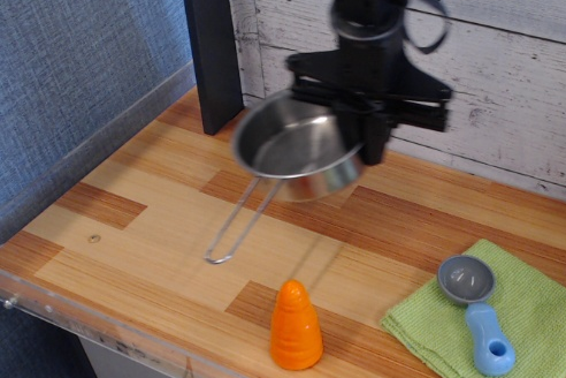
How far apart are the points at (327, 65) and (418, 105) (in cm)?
6.1
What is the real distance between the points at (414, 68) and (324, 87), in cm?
5.9
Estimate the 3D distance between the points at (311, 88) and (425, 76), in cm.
7.3
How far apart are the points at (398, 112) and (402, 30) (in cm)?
4.8
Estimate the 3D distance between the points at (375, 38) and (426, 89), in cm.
5.3
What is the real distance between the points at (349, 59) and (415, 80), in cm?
4.4
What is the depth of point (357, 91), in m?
0.414
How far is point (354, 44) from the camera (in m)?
0.388
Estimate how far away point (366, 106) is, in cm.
43.5
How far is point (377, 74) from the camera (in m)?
0.401
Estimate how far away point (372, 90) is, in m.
0.413
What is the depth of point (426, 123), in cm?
43.2
